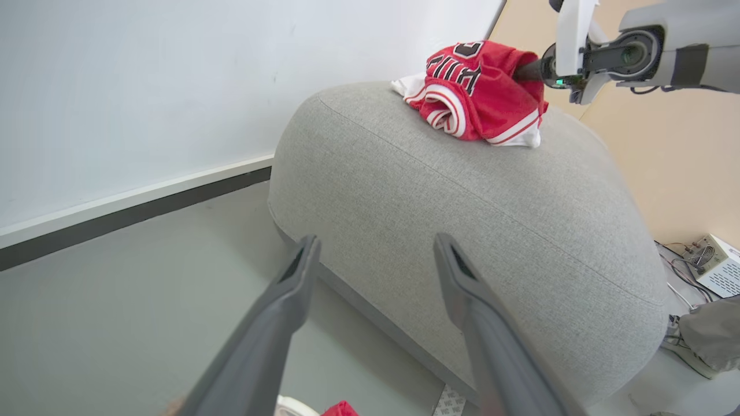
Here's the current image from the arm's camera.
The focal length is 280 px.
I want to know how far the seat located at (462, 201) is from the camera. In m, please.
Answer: Approximately 0.318 meters
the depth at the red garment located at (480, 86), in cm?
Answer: Approximately 33.7 centimeters
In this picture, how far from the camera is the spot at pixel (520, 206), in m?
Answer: Approximately 0.311 meters
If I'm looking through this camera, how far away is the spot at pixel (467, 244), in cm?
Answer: Approximately 31.3 centimeters
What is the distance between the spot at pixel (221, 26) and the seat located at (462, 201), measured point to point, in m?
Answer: Approximately 0.469 meters
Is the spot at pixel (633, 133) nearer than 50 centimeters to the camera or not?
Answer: No
